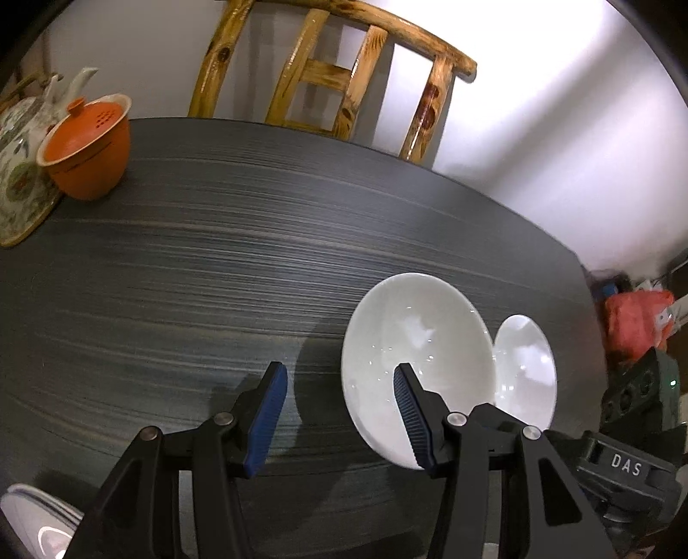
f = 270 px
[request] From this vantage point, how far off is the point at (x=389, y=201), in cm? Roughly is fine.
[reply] Around 25 cm
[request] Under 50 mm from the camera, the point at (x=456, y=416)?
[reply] No
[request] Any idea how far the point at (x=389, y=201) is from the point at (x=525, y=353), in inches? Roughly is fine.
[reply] Around 8 in
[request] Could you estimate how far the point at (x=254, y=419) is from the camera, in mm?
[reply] Around 75 mm
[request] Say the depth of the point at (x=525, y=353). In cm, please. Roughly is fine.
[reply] Around 20 cm
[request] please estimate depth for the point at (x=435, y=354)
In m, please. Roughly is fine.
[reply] Around 0.17 m
